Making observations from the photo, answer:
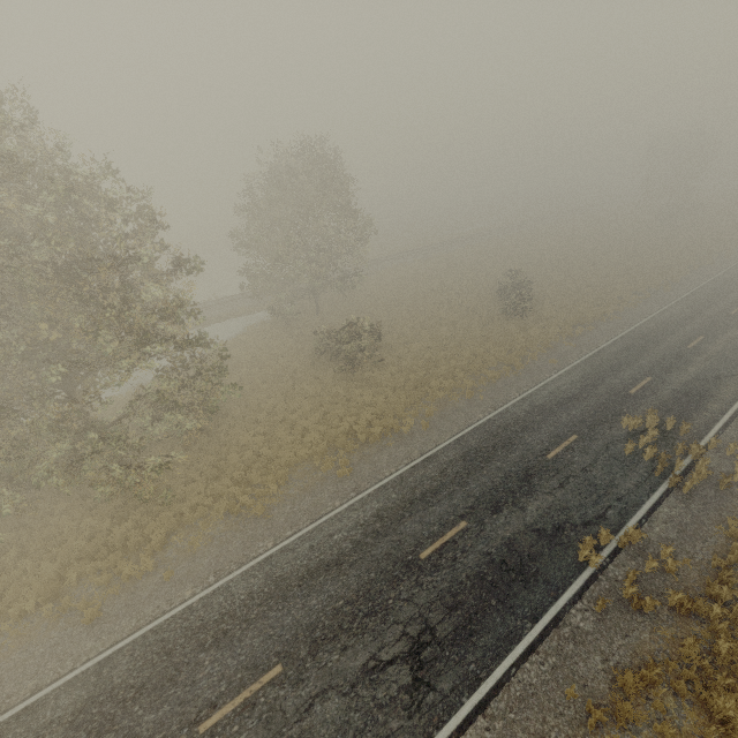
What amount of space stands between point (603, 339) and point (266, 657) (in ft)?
86.1

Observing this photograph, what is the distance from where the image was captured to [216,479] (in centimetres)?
1750

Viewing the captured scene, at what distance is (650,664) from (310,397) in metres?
18.2

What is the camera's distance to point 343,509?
1488 centimetres

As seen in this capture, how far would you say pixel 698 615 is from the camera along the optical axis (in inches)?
420

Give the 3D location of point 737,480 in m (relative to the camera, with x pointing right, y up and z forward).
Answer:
(14.32, -4.33, 14.34)

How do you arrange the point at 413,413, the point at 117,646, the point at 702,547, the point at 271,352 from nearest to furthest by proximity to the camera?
the point at 117,646, the point at 702,547, the point at 413,413, the point at 271,352

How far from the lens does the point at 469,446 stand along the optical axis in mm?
17219

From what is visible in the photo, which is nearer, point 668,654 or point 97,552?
point 668,654

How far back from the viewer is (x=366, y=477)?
1642 centimetres

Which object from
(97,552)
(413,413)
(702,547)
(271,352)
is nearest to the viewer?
(702,547)

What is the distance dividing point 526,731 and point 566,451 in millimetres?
10256

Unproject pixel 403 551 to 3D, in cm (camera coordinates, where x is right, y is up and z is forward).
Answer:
(119, -640, 1291)

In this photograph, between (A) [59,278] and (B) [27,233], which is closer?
(A) [59,278]

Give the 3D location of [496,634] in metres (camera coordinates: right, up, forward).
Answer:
(3.64, -7.60, 10.55)

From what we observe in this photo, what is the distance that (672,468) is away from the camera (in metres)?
15.1

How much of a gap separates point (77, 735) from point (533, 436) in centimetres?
1819

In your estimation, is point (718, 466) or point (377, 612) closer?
point (377, 612)

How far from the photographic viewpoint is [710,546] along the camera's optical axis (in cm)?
1238

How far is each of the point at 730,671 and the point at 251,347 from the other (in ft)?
95.4

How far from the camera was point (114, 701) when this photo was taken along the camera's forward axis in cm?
997
